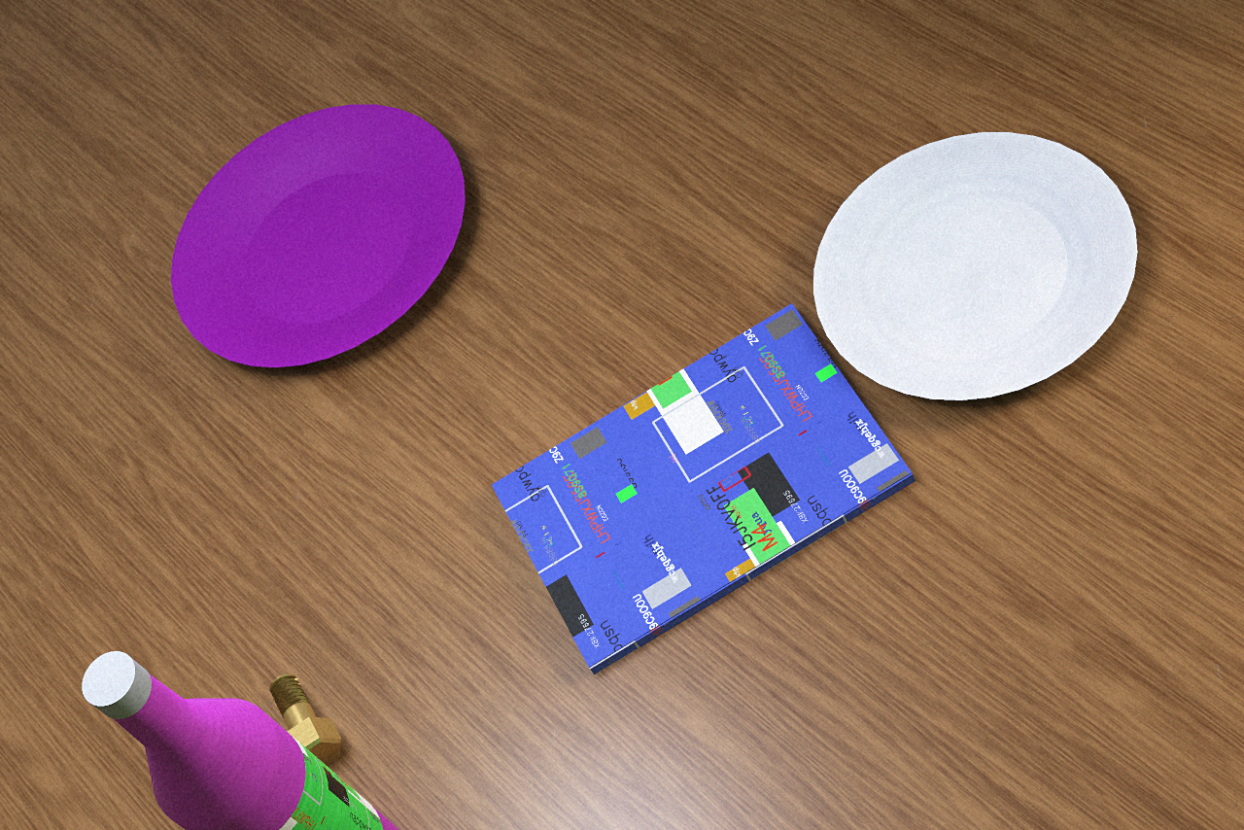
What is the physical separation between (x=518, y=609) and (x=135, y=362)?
1.341 feet

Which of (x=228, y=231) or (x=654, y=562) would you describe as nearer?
(x=654, y=562)

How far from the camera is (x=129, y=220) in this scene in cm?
163.7

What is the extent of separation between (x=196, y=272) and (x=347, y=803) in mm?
522

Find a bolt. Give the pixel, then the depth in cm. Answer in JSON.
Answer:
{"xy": [305, 719], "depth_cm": 130.7}

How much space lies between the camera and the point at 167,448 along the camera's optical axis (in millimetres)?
1501

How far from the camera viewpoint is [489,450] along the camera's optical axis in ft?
4.63

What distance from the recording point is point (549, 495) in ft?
4.47

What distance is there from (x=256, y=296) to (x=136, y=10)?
0.37 meters

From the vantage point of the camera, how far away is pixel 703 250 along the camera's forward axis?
1.44 metres

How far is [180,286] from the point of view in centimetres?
154.9

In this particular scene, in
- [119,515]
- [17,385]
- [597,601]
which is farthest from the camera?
[17,385]

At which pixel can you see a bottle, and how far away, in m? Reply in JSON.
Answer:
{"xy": [224, 758], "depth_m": 1.090}

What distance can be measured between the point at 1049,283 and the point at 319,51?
0.66 meters

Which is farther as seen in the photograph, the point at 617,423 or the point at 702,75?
the point at 702,75

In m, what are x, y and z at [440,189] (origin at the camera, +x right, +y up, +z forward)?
(-0.135, 0.169, 1.528)

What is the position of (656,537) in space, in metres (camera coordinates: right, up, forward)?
(0.022, -0.079, 1.321)

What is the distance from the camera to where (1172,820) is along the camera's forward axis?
1135 millimetres

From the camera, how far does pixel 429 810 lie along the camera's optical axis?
128.2 cm
